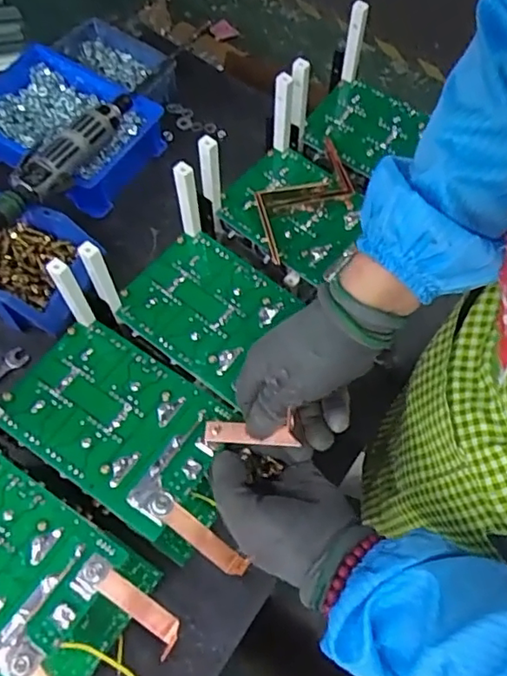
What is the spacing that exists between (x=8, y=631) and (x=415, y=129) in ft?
1.84

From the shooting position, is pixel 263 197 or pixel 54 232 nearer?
pixel 263 197

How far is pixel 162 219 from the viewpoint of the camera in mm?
705

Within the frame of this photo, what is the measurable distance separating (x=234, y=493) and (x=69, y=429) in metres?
0.14

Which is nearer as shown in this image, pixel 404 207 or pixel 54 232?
pixel 404 207

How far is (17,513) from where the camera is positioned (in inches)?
16.95

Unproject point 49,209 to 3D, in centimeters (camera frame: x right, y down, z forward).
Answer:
(-20.9, -13.2, 61.0)

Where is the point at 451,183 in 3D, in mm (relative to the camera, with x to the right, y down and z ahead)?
(118, -92, 339)

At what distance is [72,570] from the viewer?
41.3cm

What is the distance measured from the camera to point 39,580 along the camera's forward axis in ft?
1.35

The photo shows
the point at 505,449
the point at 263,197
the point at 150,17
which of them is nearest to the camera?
the point at 505,449

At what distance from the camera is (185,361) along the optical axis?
19.05 inches

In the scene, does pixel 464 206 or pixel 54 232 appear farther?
pixel 54 232

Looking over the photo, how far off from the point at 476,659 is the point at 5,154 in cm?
68.5

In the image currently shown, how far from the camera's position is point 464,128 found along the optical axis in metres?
0.34

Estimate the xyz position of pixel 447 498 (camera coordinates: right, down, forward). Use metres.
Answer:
(0.151, 0.125, 0.443)

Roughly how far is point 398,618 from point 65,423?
27.8 cm

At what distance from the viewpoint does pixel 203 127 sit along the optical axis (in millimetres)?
761

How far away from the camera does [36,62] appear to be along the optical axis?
0.73 meters

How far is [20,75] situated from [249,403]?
1.800ft

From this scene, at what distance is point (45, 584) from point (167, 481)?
0.345ft

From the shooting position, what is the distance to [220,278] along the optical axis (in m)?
0.52

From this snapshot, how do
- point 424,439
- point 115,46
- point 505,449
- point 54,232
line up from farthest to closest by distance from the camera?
point 115,46, point 54,232, point 424,439, point 505,449
